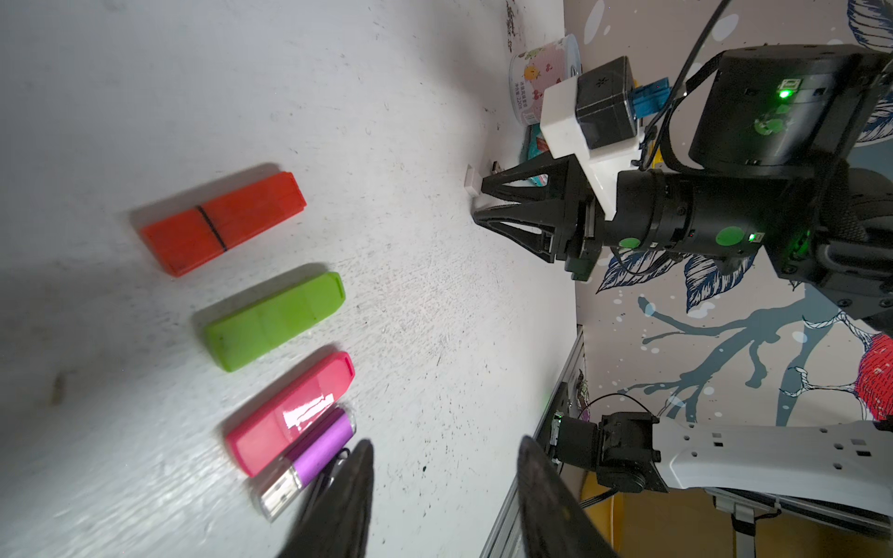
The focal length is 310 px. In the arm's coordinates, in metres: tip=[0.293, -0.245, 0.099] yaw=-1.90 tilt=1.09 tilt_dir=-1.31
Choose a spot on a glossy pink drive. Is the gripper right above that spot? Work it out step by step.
Glossy pink drive: pixel (292, 413)
Going straight down, the gripper lands at: (297, 403)
Error right in the image ≈ -0.002 m
Error up in the image ≈ -0.004 m
Image right, in the arm's axes = (cos(yaw), sin(yaw)) = (cos(-1.90), sin(-1.90)) = (-0.323, -0.946)
Image up, in the arm's axes = (-sin(yaw), cos(yaw)) = (0.946, -0.323)
Move = error right · image right + error up · image up = -0.002 · (-0.323, -0.946) + (-0.004) · (0.946, -0.323) = (-0.003, 0.003) m
Target = tip + move = (0.293, -0.245) + (-0.003, 0.003) = (0.290, -0.242) m
Length of the move = √((-0.003)² + 0.003²) = 0.004 m
Lined up (within 0.02 m)? 0.004 < 0.02, so yes
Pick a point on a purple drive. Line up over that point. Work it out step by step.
Purple drive: pixel (321, 442)
Going straight down, the gripper lands at: (297, 403)
Error right in the image ≈ 0.013 m
Error up in the image ≈ -0.021 m
Image right, in the arm's axes = (cos(yaw), sin(yaw)) = (cos(-1.90), sin(-1.90)) = (-0.323, -0.946)
Image up, in the arm's axes = (-sin(yaw), cos(yaw)) = (0.946, -0.323)
Move = error right · image right + error up · image up = 0.013 · (-0.323, -0.946) + (-0.021) · (0.946, -0.323) = (-0.024, -0.006) m
Target = tip + move = (0.293, -0.245) + (-0.024, -0.006) = (0.269, -0.251) m
Length of the move = √((-0.024)² + (-0.006)²) = 0.025 m
Lined up to begin with (within 0.02 m)? 0.025 ≥ 0.02, so no
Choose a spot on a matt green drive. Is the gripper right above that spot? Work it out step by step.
Matt green drive: pixel (275, 322)
Going straight down, the gripper lands at: (297, 403)
Error right in the image ≈ -0.012 m
Error up in the image ≈ 0.034 m
Image right, in the arm's axes = (cos(yaw), sin(yaw)) = (cos(-1.90), sin(-1.90)) = (-0.323, -0.946)
Image up, in the arm's axes = (-sin(yaw), cos(yaw)) = (0.946, -0.323)
Move = error right · image right + error up · image up = -0.012 · (-0.323, -0.946) + 0.034 · (0.946, -0.323) = (0.036, 0.000) m
Target = tip + move = (0.293, -0.245) + (0.036, 0.000) = (0.329, -0.245) m
Length of the move = √(0.036² + 0.000²) = 0.036 m
Lined up (within 0.02 m)? 0.036 ≥ 0.02, so no
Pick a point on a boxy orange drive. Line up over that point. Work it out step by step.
Boxy orange drive: pixel (223, 223)
Going straight down, the gripper lands at: (297, 403)
Error right in the image ≈ -0.032 m
Error up in the image ≈ 0.068 m
Image right, in the arm's axes = (cos(yaw), sin(yaw)) = (cos(-1.90), sin(-1.90)) = (-0.323, -0.946)
Image up, in the arm's axes = (-sin(yaw), cos(yaw)) = (0.946, -0.323)
Move = error right · image right + error up · image up = -0.032 · (-0.323, -0.946) + 0.068 · (0.946, -0.323) = (0.075, 0.008) m
Target = tip + move = (0.293, -0.245) + (0.075, 0.008) = (0.368, -0.237) m
Length of the move = √(0.075² + 0.008²) = 0.075 m
Lined up to begin with (within 0.02 m)? 0.075 ≥ 0.02, so no
